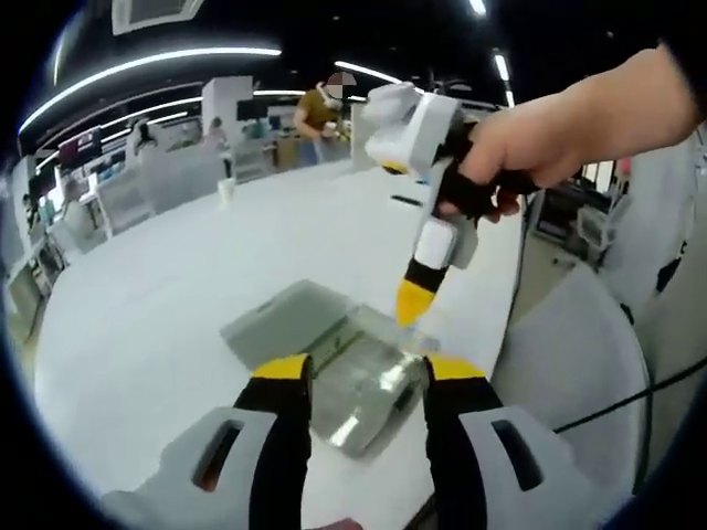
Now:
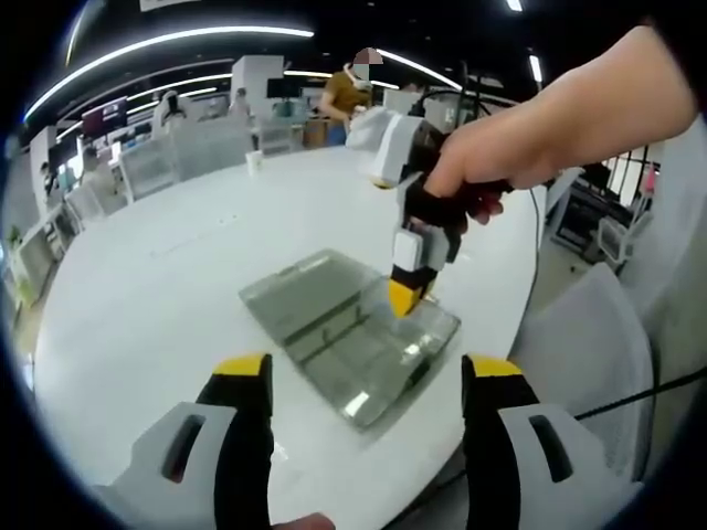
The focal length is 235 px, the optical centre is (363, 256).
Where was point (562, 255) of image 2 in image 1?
[544, 250]
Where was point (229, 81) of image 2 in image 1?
[199, 104]
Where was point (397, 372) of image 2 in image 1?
[381, 399]
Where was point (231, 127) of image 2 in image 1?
[203, 153]
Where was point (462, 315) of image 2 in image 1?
[441, 335]
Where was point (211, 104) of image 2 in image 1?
[184, 129]
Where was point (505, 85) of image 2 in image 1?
[473, 88]
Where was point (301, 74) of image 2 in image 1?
[269, 93]
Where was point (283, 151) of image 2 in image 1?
[255, 176]
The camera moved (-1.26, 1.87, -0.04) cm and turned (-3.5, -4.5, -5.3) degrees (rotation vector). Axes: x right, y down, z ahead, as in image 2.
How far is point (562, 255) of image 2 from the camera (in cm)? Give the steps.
Match in image 1: (544, 250)
Lens distortion: too large to triangulate
Depth ≈ 208.0 cm
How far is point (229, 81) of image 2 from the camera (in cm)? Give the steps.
Match in image 1: (199, 104)
Lens distortion: too large to triangulate
Depth ≈ 360.1 cm
